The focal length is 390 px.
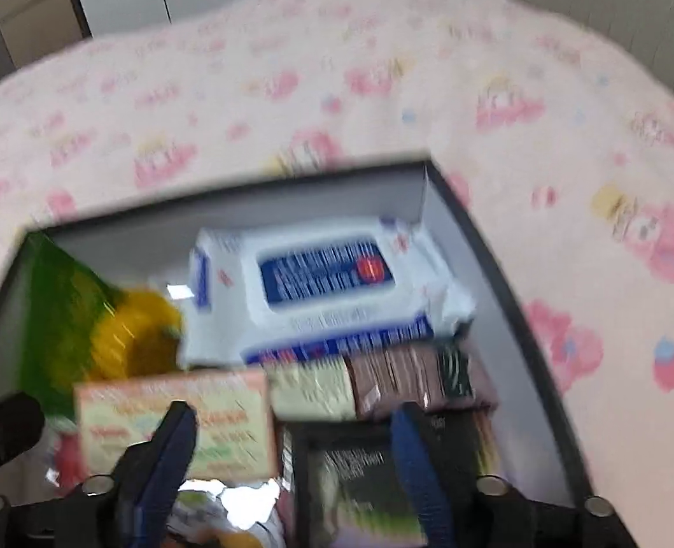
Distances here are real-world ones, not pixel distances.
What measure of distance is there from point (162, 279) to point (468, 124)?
0.34 metres

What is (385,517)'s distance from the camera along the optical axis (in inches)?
6.39

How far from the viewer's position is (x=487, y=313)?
0.659 feet

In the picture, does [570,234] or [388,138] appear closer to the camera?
[570,234]

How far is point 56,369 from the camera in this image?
6.92 inches

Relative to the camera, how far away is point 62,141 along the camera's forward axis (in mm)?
481

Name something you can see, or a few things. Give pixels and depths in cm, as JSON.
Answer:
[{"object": "brown sachet", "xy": [401, 380], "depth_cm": 19.3}, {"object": "black rectangular packet", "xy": [356, 489], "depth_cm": 17.2}, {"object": "box", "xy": [509, 304], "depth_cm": 17.4}, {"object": "pink cartoon-print bedspread", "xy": [617, 189], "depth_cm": 27.3}, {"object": "peach card", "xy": [229, 412], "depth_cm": 17.4}]

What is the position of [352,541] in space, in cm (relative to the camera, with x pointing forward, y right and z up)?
(15.3, 1.1, -12.4)

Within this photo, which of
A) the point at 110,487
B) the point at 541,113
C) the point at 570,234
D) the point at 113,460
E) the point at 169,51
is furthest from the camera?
the point at 169,51

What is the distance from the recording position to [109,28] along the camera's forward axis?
4.444ft

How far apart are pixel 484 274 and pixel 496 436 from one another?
0.09m

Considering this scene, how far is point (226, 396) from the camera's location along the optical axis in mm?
177

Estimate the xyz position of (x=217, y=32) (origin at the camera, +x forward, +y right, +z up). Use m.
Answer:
(0.757, -0.257, 0.569)

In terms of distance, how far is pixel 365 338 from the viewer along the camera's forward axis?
7.99 inches

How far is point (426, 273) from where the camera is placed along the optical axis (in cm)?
23.4

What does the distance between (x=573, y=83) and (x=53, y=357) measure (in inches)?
23.06

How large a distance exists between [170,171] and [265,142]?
0.11 meters

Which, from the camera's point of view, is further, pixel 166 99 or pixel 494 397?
pixel 166 99
